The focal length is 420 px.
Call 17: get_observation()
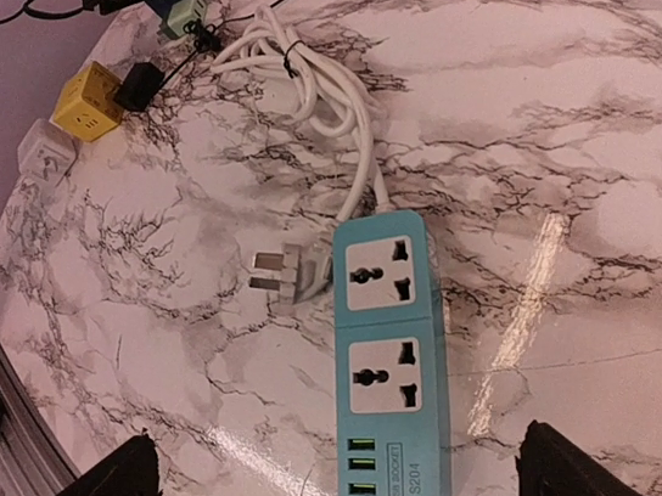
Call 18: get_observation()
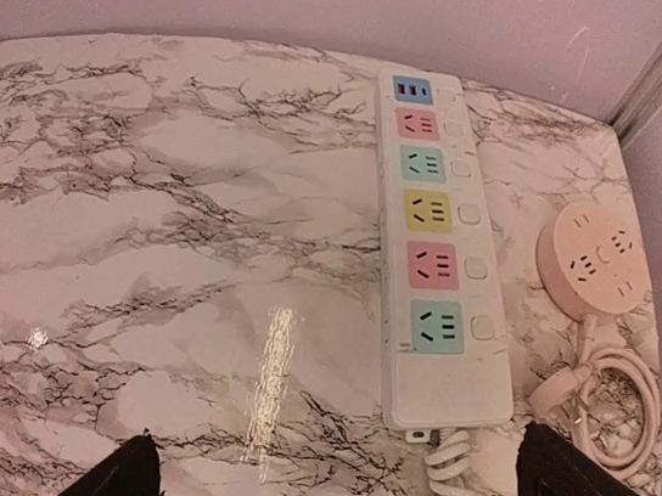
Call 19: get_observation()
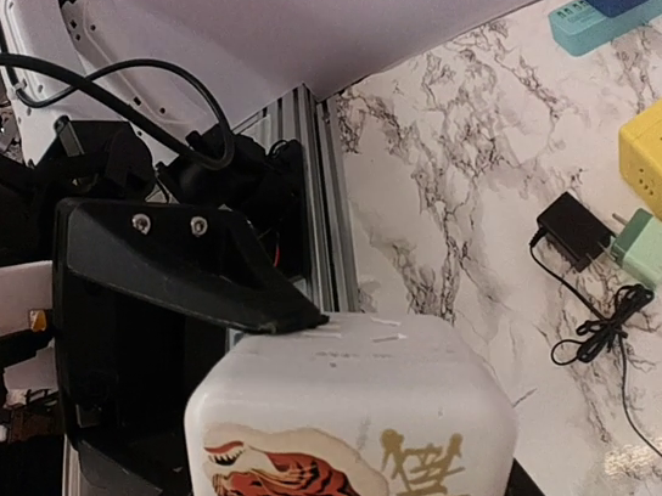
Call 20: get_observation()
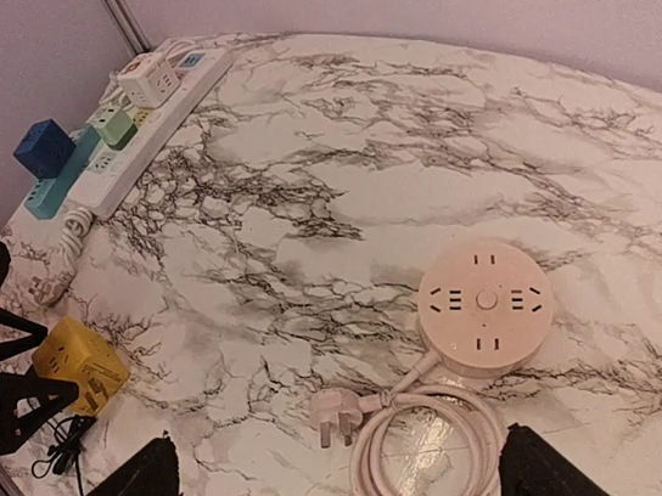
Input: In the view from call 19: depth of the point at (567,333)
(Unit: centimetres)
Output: 26.5 cm
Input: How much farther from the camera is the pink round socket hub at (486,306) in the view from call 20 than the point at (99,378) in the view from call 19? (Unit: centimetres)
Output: 15.4 cm
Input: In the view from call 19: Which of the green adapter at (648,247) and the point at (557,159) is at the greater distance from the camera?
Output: the point at (557,159)
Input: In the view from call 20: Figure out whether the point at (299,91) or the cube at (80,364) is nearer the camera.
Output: the cube at (80,364)
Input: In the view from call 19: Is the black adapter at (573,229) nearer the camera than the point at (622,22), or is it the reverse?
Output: the black adapter at (573,229)
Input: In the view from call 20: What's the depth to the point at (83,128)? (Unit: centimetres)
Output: 55.1 cm
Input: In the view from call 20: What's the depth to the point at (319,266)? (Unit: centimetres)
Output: 36.2 cm
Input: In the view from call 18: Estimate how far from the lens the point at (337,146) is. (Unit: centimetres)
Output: 34.6 cm
